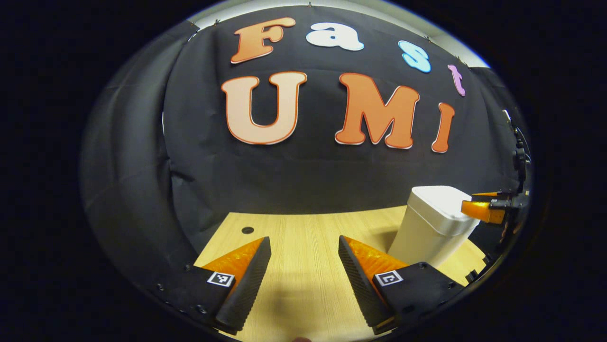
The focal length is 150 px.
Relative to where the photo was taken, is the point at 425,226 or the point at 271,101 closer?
the point at 425,226

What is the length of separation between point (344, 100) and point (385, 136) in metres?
0.23

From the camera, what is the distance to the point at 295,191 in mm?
630

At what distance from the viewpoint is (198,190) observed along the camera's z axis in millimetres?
490

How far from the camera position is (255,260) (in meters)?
0.10

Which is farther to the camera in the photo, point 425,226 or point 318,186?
point 318,186

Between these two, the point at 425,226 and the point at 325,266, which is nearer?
the point at 425,226

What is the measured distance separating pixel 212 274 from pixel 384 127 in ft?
2.17

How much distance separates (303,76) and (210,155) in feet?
1.55

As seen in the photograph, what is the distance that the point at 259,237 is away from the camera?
0.54 meters

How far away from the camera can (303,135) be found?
1.724 feet

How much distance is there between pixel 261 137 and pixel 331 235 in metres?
0.52

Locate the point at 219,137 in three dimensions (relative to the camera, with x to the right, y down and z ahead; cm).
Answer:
(-31.2, -15.7, 49.5)

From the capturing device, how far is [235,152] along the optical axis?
0.53 m

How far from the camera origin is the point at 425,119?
487 millimetres

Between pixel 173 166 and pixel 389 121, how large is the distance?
0.83 m

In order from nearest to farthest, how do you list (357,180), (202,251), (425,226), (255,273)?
1. (255,273)
2. (425,226)
3. (202,251)
4. (357,180)

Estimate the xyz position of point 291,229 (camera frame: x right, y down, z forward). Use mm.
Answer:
(-47, 268, 610)

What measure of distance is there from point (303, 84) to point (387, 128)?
37.7 centimetres

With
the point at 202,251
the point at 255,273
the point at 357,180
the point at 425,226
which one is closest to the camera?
the point at 255,273

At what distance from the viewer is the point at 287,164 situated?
22.51 inches

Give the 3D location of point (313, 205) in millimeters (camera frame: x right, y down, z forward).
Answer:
(49, 164, 672)

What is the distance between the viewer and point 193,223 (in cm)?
46.2
